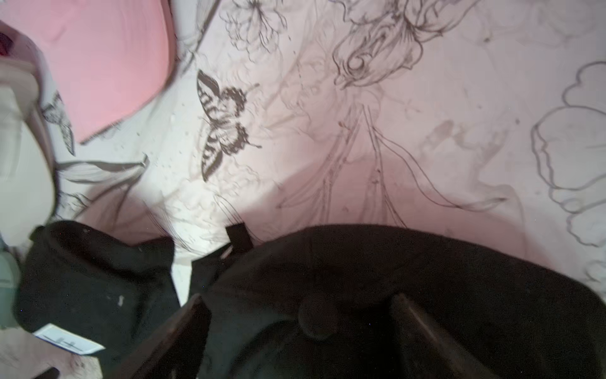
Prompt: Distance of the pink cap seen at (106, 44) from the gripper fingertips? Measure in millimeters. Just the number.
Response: 236

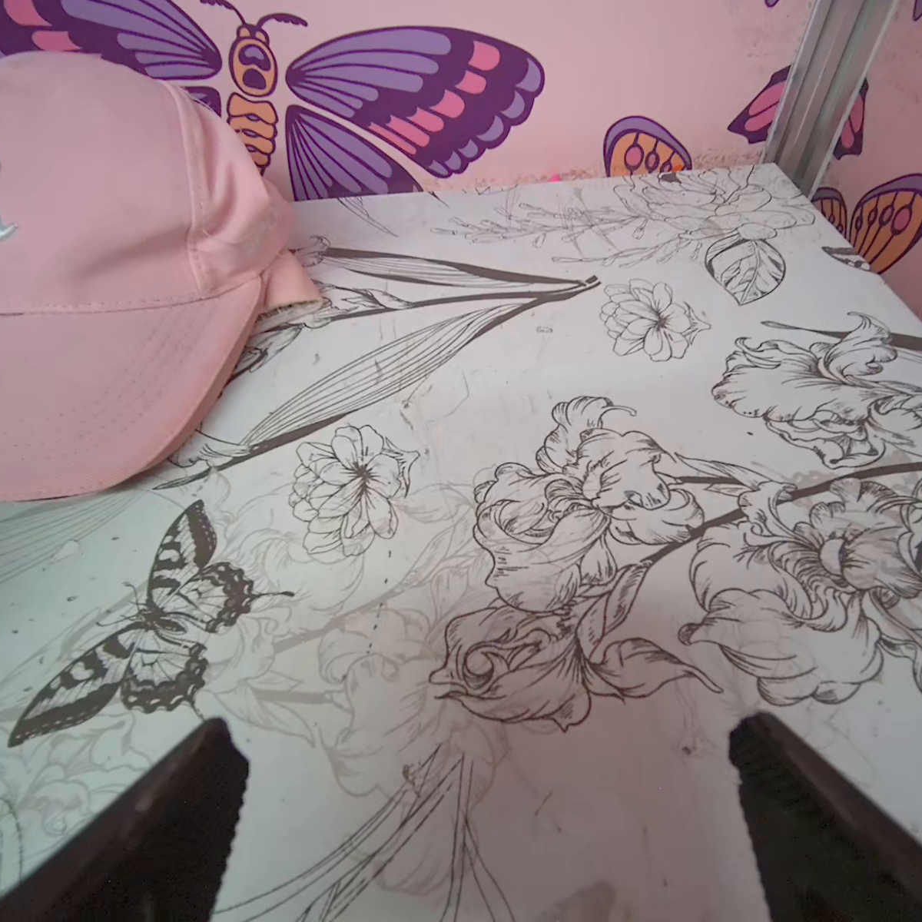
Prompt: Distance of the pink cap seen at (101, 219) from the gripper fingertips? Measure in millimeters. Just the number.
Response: 242

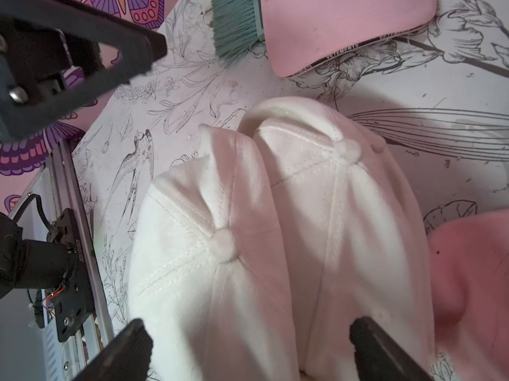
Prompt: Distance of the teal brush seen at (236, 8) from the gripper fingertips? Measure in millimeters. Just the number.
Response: 370

